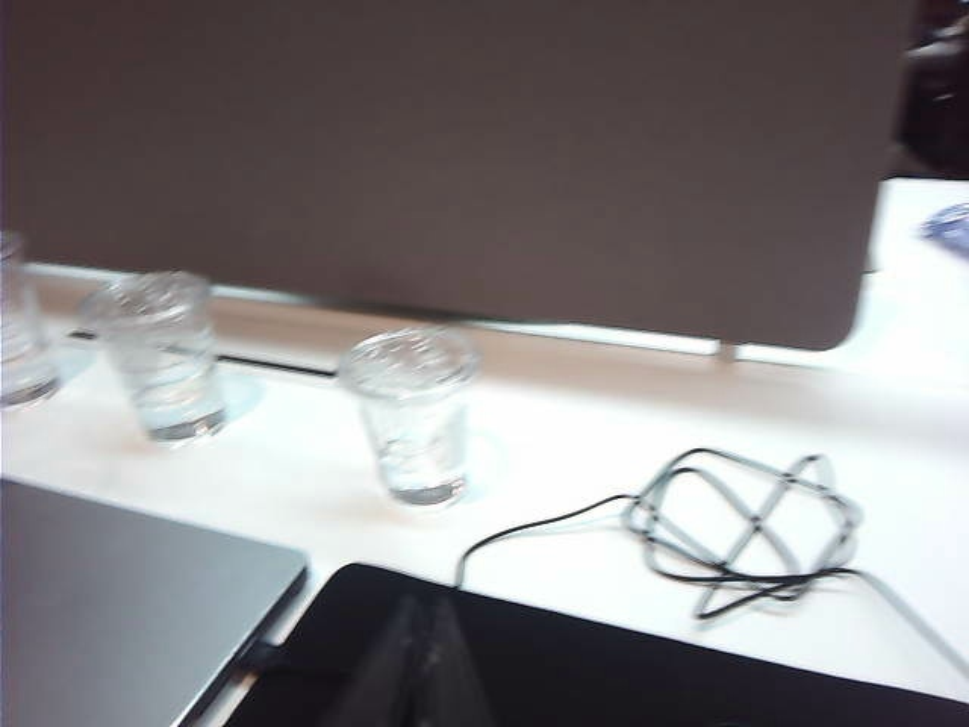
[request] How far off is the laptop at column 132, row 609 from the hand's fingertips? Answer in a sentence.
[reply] It's 14.5 in.
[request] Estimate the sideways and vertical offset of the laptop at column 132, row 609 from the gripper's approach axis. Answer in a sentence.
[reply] It's 7.8 in to the left and 9.5 in down in the gripper's frame.
